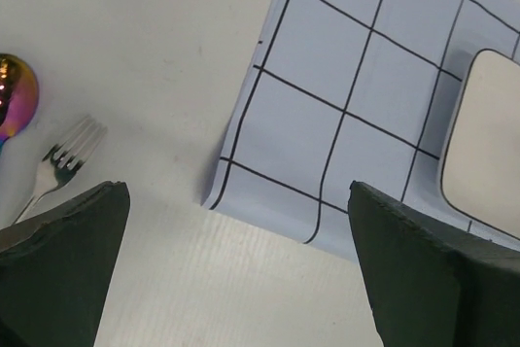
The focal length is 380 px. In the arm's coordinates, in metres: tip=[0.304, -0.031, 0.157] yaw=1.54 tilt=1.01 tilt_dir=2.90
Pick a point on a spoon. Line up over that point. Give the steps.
Spoon: at (4, 93)
Where the gripper would land: (176, 185)
Gap right in the picture ≈ -0.112 m
Gap up in the picture ≈ 0.056 m
Picture right, in the arm's axes = (cos(yaw), sin(yaw)) = (cos(1.54), sin(1.54)) = (0.031, 1.000)
Picture up, in the arm's axes = (-sin(yaw), cos(yaw)) = (-1.000, 0.031)
Move = gap right × picture right + gap up × picture up = -0.112 × (0.031, 1.000) + 0.056 × (-1.000, 0.031) = (-0.059, -0.110) m
Goal = tip + move = (0.304, -0.031) + (-0.059, -0.110) = (0.245, -0.141) m
Length of the move = √((-0.059)² + (-0.110)²) = 0.125 m
Lined up to begin with (within 0.02 m)? 0.125 ≥ 0.02, so no
